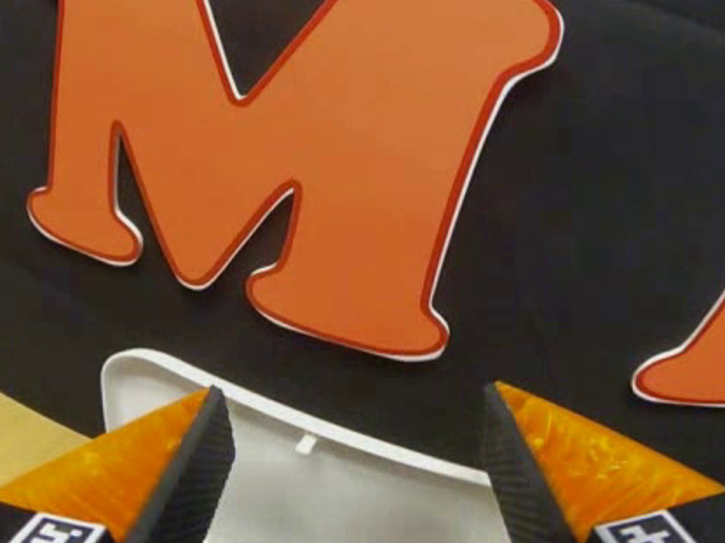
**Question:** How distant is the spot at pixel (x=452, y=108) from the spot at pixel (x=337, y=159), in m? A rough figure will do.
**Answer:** 0.08 metres or so.

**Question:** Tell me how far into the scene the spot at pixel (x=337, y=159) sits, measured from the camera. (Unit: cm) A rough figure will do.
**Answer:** It's 32 centimetres away.

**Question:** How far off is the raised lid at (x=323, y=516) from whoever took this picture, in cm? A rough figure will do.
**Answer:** 20 centimetres, roughly.

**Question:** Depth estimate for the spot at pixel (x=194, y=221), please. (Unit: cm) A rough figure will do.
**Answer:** Close to 37 centimetres.

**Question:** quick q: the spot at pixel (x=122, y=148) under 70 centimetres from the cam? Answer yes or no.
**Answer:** Yes

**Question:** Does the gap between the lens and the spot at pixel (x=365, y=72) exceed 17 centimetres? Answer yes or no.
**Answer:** Yes

